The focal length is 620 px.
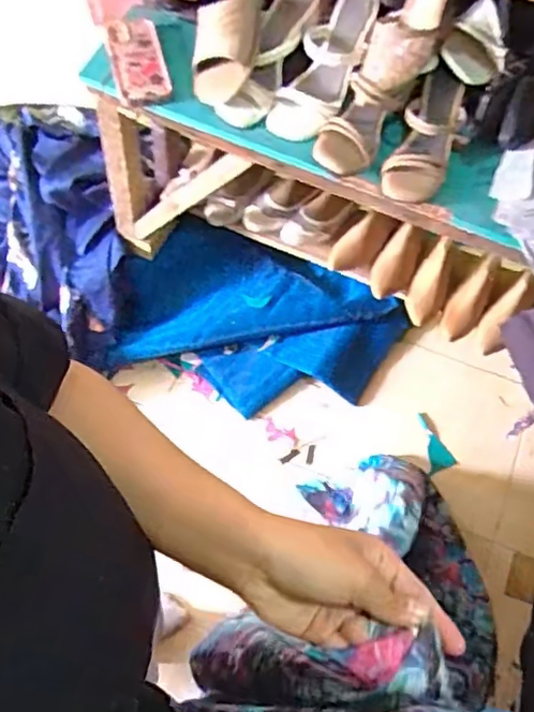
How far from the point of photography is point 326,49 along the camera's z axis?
0.976 metres

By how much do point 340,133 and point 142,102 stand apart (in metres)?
0.310

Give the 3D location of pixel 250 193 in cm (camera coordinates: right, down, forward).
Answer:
(-3.5, -33.6, 137.5)

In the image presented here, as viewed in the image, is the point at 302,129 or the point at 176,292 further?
the point at 176,292

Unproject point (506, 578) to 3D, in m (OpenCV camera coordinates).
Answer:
(0.516, 0.478, 1.272)

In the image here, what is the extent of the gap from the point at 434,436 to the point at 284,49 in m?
0.850

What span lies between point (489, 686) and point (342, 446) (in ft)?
1.923

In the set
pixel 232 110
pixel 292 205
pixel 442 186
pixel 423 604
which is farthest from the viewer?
pixel 292 205

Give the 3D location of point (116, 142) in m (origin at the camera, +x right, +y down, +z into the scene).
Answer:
(-0.267, -0.373, 1.168)

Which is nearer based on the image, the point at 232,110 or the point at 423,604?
the point at 423,604

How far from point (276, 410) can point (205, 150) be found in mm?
600

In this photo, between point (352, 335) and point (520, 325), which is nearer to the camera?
point (520, 325)

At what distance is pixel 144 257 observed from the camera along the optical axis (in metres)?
1.481

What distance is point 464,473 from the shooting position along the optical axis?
1.544m

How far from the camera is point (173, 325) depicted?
1.478m

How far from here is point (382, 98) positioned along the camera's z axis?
934 mm

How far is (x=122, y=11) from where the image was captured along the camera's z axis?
44.54 inches

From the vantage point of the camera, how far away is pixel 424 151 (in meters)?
0.939

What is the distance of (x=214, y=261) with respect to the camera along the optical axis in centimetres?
150.6

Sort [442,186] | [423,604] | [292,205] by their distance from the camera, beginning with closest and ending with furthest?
1. [423,604]
2. [442,186]
3. [292,205]

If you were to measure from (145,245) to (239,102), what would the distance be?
1.562 feet

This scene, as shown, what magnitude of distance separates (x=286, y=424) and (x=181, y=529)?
110.1 centimetres

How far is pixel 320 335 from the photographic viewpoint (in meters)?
1.491
